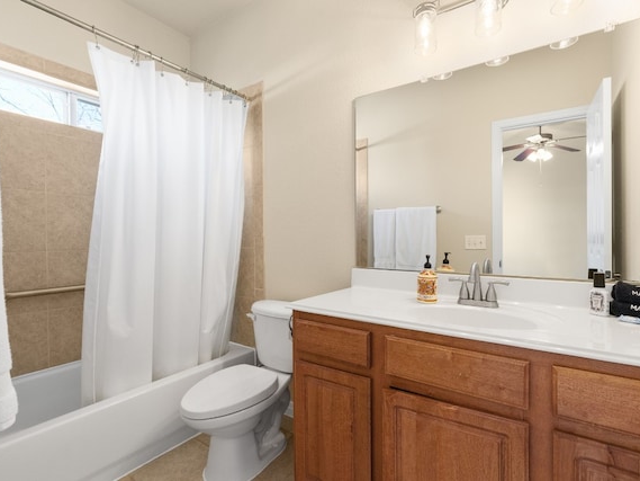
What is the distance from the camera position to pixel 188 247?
1957 millimetres

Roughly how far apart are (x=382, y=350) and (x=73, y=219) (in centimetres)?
203

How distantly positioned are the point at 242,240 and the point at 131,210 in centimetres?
80

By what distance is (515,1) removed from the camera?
1.35 m

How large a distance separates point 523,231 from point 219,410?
149cm

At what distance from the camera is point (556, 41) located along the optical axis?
1.28m

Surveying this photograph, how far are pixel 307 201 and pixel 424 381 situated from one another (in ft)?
4.16

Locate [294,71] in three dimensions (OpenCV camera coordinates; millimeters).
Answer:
(-159, -1047, 2052)

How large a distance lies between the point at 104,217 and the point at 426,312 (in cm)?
155

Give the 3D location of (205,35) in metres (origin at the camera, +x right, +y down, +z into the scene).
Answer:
(-0.87, -1.56, 2.54)

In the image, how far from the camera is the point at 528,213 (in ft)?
4.49

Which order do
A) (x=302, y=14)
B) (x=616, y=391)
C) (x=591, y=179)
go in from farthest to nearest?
1. (x=302, y=14)
2. (x=591, y=179)
3. (x=616, y=391)

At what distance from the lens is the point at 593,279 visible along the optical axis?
118cm

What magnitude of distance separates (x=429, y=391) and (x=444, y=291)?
1.94 feet

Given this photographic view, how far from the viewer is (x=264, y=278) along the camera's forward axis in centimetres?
225

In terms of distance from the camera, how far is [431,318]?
1.23 meters

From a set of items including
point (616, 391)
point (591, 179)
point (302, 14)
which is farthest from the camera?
point (302, 14)

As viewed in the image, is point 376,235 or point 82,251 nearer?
point 376,235

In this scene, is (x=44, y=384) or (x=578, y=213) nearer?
(x=578, y=213)

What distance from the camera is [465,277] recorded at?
1470mm

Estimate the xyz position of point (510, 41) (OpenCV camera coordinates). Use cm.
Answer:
(80, -84, 138)

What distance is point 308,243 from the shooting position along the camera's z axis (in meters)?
2.02
